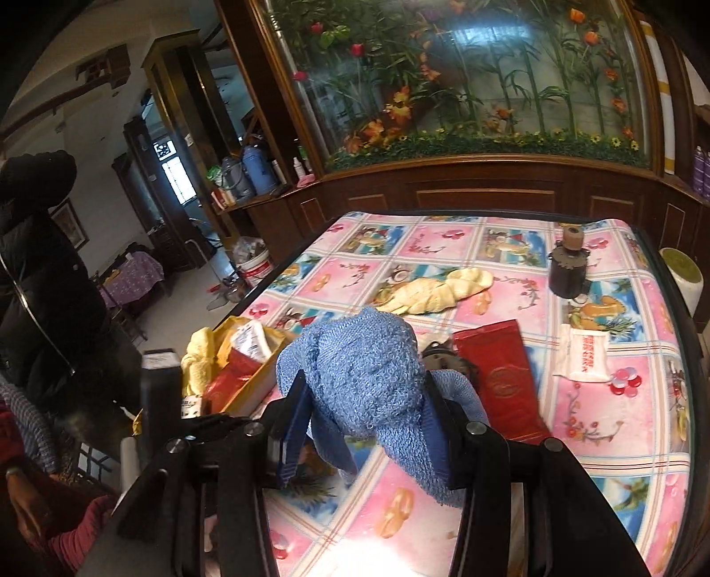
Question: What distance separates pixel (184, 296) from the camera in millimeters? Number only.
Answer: 2688

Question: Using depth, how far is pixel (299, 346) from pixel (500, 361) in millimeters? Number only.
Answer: 224

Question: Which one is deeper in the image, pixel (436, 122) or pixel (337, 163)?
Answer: pixel (337, 163)

